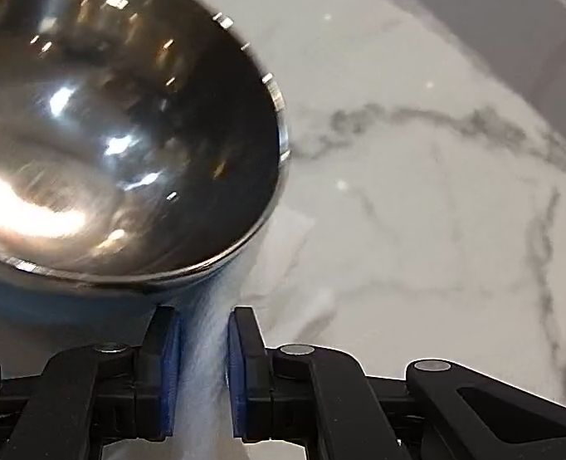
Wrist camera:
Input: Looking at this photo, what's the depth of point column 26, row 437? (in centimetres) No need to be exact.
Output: 7 cm
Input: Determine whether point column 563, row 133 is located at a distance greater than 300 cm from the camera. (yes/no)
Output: no
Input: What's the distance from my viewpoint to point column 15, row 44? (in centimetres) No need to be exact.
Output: 18 cm
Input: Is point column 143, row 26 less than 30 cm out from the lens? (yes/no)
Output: yes
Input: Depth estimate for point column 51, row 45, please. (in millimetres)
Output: 185 mm
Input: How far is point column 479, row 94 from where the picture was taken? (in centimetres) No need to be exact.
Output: 45 cm
